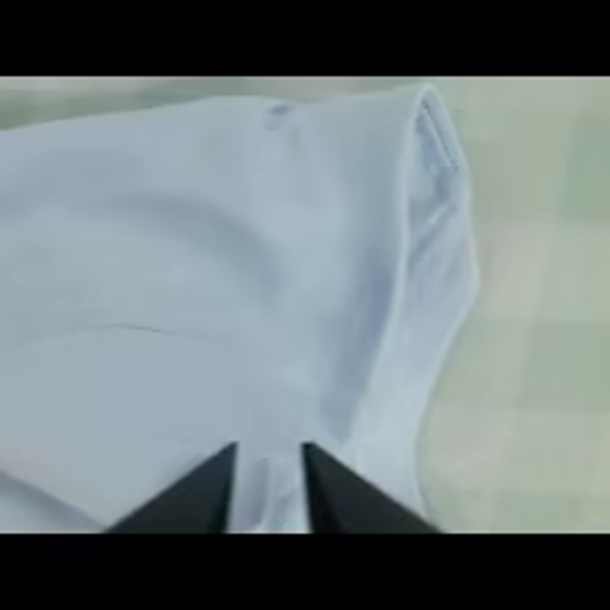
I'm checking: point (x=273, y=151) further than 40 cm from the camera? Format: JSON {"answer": false}
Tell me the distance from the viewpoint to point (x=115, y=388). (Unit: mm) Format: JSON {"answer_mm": 270}
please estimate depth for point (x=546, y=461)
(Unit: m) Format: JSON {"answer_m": 0.28}
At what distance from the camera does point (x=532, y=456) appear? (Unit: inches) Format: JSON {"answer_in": 11}
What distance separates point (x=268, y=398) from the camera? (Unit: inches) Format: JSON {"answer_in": 11}
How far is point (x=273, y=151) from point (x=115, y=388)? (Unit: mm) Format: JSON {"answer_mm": 119}
